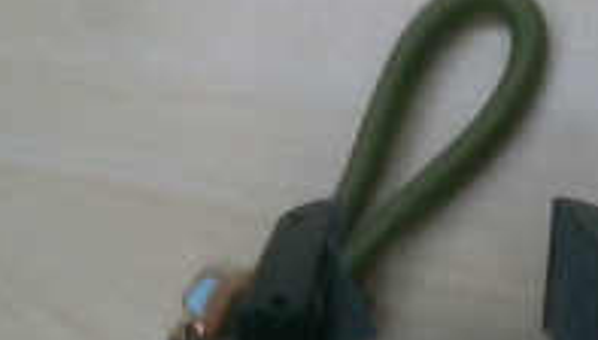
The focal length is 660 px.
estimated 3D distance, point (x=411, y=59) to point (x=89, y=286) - 105 mm
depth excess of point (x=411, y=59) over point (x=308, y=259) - 50 mm
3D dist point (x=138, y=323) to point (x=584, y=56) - 123 mm
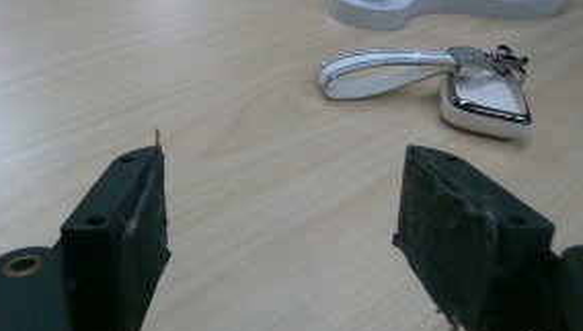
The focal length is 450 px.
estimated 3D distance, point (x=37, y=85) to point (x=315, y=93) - 148 mm
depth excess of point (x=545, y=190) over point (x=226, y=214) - 37 mm
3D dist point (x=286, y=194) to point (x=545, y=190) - 118 mm
